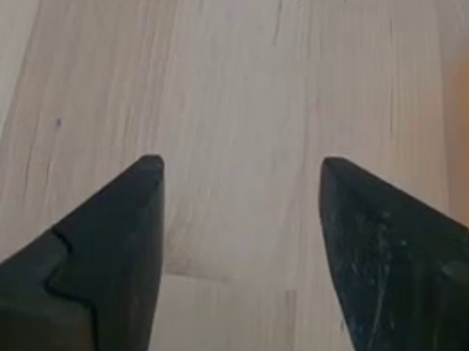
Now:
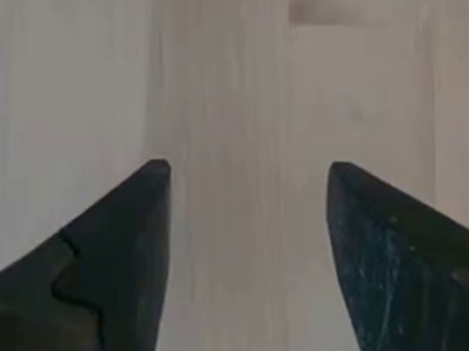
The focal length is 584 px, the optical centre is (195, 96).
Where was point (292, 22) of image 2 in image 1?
hidden
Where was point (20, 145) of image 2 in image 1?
out of view
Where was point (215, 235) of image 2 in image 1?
out of view
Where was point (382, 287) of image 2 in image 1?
on the gripper
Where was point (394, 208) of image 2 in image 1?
on the gripper
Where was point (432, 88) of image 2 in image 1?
out of view
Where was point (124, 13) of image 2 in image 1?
out of view
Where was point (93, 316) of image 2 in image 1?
on the gripper
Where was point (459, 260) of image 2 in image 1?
on the gripper
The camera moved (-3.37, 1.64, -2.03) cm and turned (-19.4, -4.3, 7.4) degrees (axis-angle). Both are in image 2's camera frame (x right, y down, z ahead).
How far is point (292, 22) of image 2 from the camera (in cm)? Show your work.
In image 1: hidden, so can't triangulate
Depth by eye: about 19.3 cm
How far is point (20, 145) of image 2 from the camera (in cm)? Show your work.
In image 1: out of view, so can't triangulate
Depth by eye: about 18.7 cm
